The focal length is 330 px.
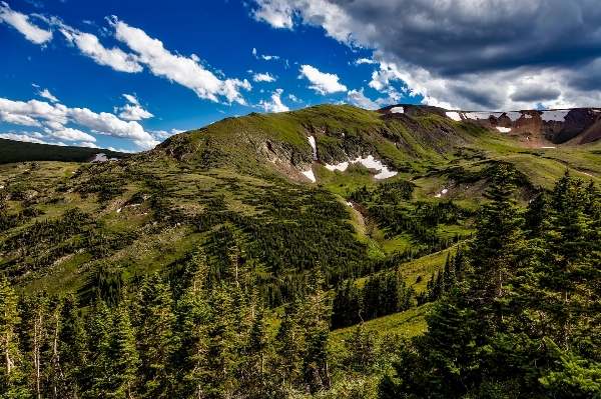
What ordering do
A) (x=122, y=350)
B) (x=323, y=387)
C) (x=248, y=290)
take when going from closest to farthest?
(x=122, y=350)
(x=323, y=387)
(x=248, y=290)

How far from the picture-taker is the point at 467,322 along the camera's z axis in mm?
20641

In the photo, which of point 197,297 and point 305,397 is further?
point 197,297

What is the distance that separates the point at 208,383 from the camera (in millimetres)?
36625

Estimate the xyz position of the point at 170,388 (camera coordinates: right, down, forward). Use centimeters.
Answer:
(-1494, 2180, 3797)

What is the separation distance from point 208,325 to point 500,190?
33.0 metres

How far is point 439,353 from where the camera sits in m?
20.0

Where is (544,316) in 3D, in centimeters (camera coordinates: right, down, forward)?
(1533, 737, 2072)

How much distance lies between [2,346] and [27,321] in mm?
24031

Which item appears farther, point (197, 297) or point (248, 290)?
point (248, 290)

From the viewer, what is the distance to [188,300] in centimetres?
4128

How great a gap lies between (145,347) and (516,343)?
37215 millimetres

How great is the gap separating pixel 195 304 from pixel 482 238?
31.4 metres

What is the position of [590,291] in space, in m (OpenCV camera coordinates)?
(16.67, 5.30, 18.95)

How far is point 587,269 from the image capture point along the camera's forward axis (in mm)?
18500

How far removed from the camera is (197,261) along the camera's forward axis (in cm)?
6216

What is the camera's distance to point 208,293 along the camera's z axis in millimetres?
68562

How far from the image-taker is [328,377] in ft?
144

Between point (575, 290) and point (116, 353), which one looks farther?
point (116, 353)

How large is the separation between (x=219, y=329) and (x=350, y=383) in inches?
625

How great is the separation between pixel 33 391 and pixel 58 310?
12.5m

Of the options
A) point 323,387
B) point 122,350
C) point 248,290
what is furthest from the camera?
point 248,290

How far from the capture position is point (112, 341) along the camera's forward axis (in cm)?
3538
